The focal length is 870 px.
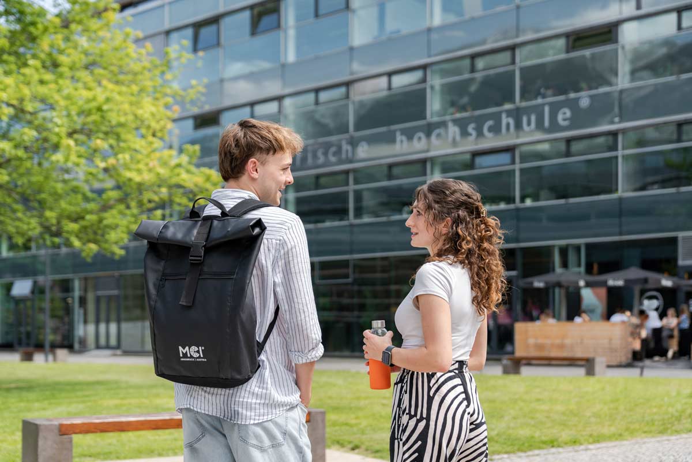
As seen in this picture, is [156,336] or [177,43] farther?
[177,43]

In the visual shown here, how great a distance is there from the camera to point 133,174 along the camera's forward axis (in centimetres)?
1513

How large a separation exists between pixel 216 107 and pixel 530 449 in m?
25.3

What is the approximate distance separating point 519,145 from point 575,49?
9.61 ft

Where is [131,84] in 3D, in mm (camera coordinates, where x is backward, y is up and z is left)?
(-17453, 2939, 4290)

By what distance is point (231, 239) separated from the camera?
8.00 ft

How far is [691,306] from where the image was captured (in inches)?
855

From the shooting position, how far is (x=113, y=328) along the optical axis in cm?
3616

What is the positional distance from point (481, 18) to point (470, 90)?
206cm

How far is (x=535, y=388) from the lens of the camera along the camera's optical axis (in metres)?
13.6

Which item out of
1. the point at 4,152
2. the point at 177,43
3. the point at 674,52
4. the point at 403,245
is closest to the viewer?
the point at 4,152

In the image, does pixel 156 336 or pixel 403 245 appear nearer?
pixel 156 336

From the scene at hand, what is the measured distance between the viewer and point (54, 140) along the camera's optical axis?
553 inches

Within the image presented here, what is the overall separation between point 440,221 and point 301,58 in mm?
26724

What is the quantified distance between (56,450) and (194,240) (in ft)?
14.2

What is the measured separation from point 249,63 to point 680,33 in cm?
1487

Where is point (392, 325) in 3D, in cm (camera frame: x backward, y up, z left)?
(-2744, -297, -146)

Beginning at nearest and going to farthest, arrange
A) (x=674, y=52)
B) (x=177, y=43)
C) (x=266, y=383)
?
(x=266, y=383) < (x=674, y=52) < (x=177, y=43)

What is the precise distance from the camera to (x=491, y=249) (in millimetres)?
3117

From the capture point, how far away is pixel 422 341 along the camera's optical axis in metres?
3.03

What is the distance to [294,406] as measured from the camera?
2.54 metres

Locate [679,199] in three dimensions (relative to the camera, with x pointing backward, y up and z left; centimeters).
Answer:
(-2144, 77, -819)

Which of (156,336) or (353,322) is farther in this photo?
(353,322)
